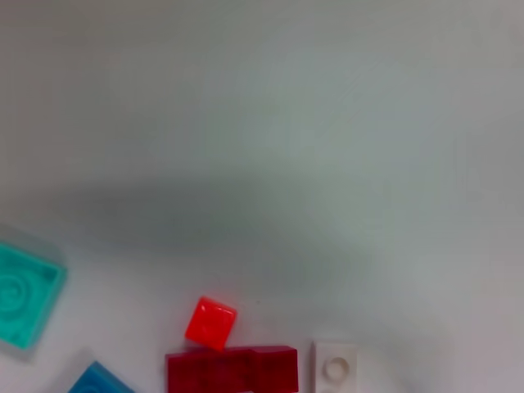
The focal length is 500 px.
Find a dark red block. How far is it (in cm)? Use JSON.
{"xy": [231, 371], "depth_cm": 18.9}
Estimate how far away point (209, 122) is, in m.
0.206
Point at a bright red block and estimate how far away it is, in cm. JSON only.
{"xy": [210, 322], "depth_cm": 19.2}
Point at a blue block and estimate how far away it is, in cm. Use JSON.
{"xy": [94, 381], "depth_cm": 18.7}
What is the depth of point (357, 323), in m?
0.200
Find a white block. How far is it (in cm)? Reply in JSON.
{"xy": [335, 363], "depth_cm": 19.8}
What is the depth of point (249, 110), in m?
0.207
